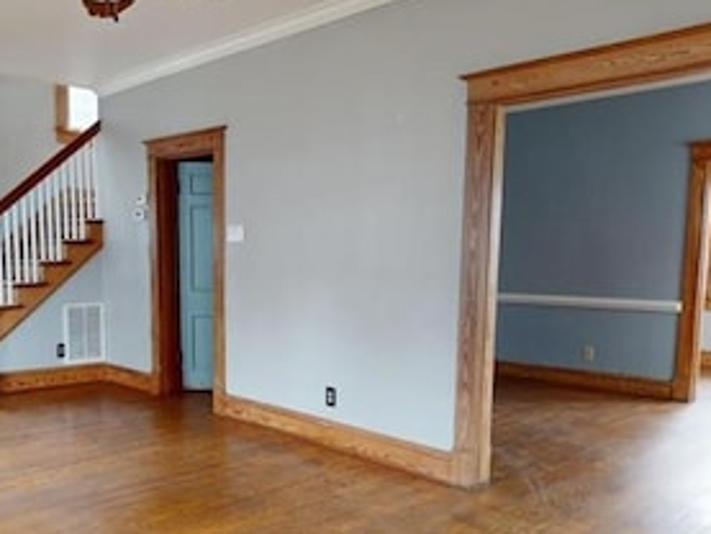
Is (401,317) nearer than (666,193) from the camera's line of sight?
Yes

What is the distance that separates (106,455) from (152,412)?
1.16m

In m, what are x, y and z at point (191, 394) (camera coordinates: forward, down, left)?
(5.87, 1.13, 1.48)

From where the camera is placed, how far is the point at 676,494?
393 cm

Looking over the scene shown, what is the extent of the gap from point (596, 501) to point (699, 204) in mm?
3839

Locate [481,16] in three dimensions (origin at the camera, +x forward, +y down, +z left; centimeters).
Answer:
(382, -126, -59)

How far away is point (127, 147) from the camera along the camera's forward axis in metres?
5.98

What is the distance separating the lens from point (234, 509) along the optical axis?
328 centimetres

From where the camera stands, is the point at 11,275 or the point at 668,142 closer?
the point at 11,275

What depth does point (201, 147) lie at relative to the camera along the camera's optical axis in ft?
17.3

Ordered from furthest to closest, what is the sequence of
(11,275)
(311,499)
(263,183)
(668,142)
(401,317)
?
(668,142)
(11,275)
(263,183)
(401,317)
(311,499)

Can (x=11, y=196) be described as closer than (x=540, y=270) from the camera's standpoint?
Yes

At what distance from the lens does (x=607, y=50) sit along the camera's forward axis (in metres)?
3.41

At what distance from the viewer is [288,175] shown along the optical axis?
4.72 m

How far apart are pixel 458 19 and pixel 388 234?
3.92 feet

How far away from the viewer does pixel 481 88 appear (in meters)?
3.79

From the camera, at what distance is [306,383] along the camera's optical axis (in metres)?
4.66

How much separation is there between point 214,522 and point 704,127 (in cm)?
562

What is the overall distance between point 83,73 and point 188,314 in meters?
2.27

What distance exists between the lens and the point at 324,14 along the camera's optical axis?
445 cm

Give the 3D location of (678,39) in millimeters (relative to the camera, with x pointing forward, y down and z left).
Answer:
(3222, -915, -1288)

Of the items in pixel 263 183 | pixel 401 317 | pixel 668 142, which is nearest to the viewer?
pixel 401 317

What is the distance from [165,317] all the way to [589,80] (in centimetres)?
380
